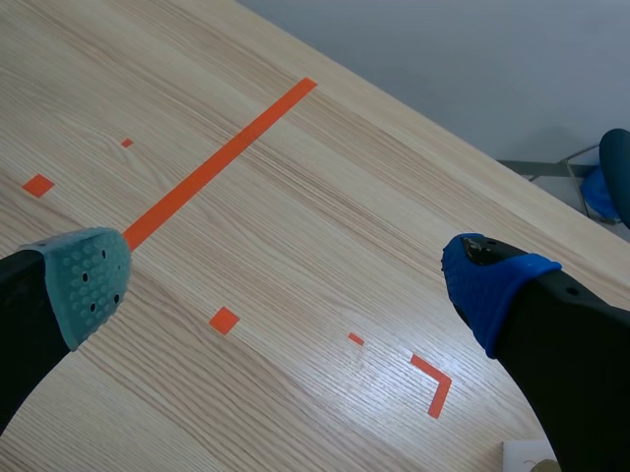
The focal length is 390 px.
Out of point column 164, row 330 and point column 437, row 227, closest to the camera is point column 164, row 330.
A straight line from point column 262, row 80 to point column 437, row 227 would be 29 cm long.
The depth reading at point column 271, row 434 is 30 cm.
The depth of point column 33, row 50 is 43 cm.
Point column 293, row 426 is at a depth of 31 cm.
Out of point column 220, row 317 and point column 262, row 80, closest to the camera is point column 220, row 317.
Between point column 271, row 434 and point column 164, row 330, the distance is 12 cm.
